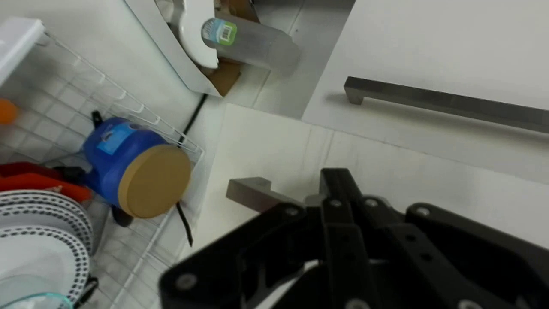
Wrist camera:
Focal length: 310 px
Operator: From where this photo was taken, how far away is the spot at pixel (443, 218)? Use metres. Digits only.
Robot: 0.115
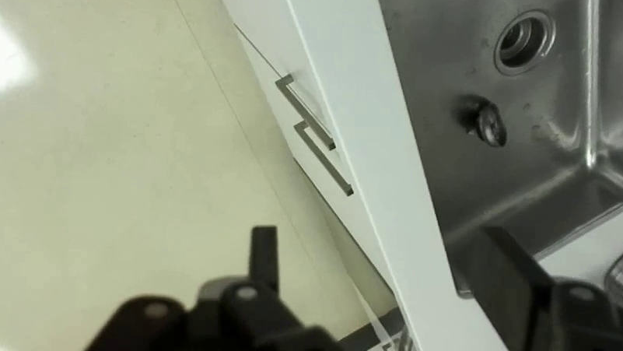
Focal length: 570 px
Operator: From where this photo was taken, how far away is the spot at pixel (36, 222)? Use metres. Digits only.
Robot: 1.675
